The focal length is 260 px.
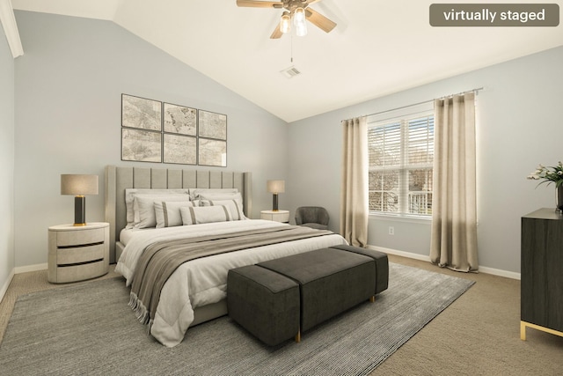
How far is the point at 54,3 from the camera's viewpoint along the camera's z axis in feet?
10.2

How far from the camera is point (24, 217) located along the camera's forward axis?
10.3 ft

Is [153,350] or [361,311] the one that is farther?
[361,311]

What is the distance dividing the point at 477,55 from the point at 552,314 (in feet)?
9.20

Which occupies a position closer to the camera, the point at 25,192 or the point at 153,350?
the point at 153,350

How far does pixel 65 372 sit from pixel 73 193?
2053mm

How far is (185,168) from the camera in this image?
431 centimetres

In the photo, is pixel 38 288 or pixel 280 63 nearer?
pixel 38 288

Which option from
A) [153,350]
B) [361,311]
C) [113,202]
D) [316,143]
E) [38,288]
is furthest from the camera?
[316,143]

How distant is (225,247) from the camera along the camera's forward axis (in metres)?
2.25

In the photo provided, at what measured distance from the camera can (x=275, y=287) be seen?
1.65m

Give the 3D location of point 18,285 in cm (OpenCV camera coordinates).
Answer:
(-275, 102, 274)

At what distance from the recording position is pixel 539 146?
9.48 ft

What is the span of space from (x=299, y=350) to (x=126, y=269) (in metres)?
1.92

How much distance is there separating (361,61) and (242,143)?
8.29 feet

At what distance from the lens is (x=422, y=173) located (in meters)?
3.92

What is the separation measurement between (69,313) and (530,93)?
509cm

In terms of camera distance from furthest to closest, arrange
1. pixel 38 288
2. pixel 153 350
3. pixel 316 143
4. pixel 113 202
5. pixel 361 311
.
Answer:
pixel 316 143
pixel 113 202
pixel 38 288
pixel 361 311
pixel 153 350

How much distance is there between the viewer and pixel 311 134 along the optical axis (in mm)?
5312

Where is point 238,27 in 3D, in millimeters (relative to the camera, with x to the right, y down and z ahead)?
(-540, -2025, 3311)

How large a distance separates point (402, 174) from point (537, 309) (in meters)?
2.60

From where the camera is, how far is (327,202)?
5023mm

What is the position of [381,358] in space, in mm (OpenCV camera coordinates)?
(609, 1041, 1596)
